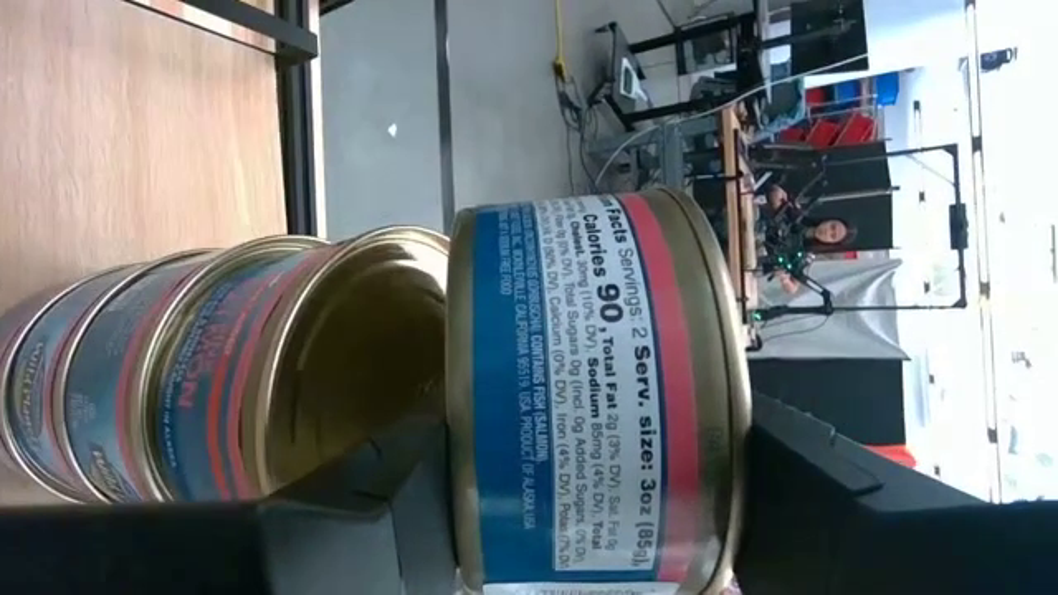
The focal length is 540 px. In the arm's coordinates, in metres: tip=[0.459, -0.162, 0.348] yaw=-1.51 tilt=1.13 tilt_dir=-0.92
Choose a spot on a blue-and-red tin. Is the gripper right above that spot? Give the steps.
Blue-and-red tin: pixel (595, 395)
Spot straight below the gripper: (102, 386)
Error right in the picture ~ -0.028 m (as if seen from straight overhead; perspective puts the point's pixel right of the landing spot)
Error up in the picture ~ 0.000 m
Picture right, in the arm's axes = (cos(yaw), sin(yaw)) = (cos(-1.51), sin(-1.51)) = (0.061, -0.998)
Picture up, in the arm's axes = (-sin(yaw), cos(yaw)) = (0.998, 0.061)
Move = error right * picture right + error up * picture up = -0.028 * (0.061, -0.998) + 0.000 * (0.998, 0.061) = (-0.002, 0.028) m
Target = tip + move = (0.459, -0.162) + (-0.002, 0.028) = (0.457, -0.134) m
Length of the move = sqrt((-0.002)**2 + 0.028**2) = 0.028 m
Lined up (within 0.02 m)? 0.028 >= 0.02, so no
